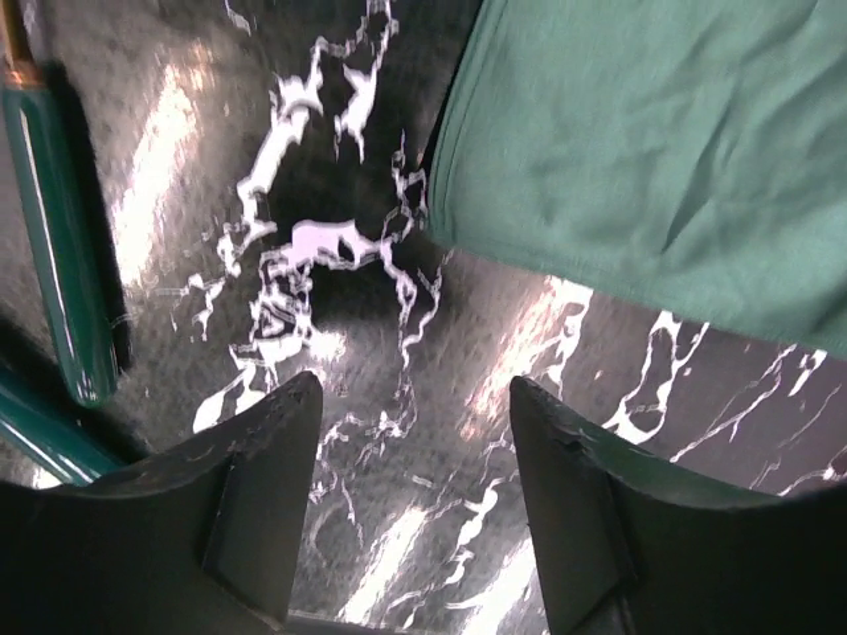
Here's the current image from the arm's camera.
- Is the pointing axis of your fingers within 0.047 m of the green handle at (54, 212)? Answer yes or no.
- No
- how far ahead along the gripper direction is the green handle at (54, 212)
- Roughly 0.016 m
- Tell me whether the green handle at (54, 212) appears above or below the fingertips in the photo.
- Above
